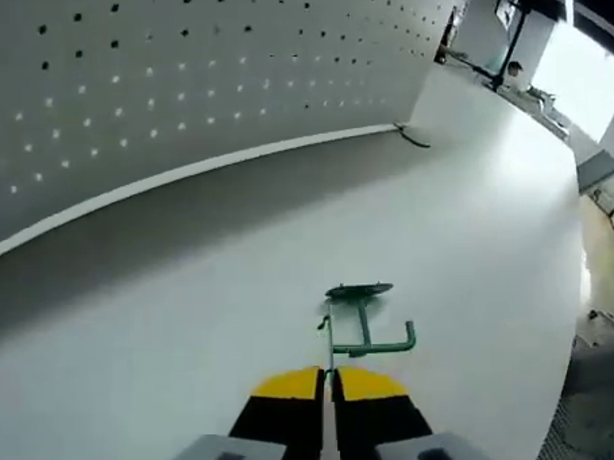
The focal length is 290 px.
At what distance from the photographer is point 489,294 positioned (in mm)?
208

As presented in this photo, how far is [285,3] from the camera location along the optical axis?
176 mm

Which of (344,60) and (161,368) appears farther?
(344,60)

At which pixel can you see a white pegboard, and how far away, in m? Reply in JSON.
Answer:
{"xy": [162, 43], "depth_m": 0.147}

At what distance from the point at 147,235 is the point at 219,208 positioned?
6.2 centimetres

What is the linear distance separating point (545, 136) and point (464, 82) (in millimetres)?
475

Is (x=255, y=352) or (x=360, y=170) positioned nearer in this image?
(x=255, y=352)

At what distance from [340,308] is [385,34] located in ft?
0.946

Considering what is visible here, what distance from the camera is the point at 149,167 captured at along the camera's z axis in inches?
8.30

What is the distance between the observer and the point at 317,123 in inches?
11.91

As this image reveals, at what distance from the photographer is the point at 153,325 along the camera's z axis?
0.480ft

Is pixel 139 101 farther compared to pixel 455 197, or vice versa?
pixel 455 197

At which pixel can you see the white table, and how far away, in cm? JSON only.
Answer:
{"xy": [147, 340], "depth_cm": 13.9}

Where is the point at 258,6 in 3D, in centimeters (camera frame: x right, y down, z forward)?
(-4.0, -17.1, 16.6)

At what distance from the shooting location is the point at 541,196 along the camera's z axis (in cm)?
39.3

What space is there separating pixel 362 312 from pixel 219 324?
90 millimetres

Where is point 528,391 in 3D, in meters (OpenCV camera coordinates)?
(0.171, 0.128, 0.144)

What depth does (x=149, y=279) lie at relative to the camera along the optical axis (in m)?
0.166

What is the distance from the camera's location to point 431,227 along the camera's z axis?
0.837ft
